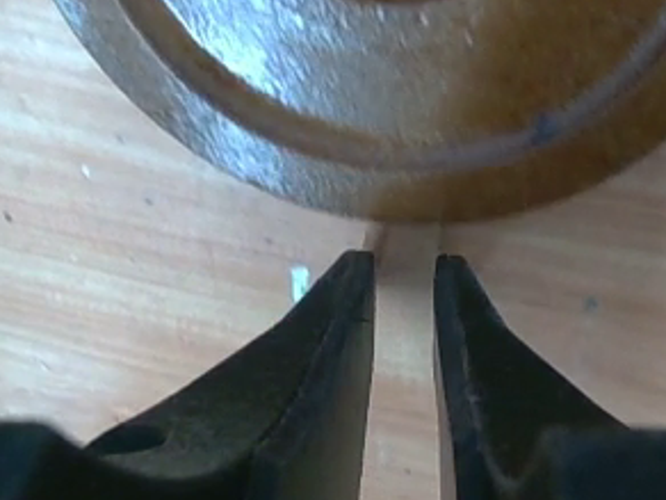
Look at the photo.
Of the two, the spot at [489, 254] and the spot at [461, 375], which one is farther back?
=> spot at [489, 254]
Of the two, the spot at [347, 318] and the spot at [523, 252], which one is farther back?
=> spot at [523, 252]
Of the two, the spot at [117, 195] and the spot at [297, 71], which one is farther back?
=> spot at [117, 195]
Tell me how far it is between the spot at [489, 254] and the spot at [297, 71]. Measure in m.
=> 0.044
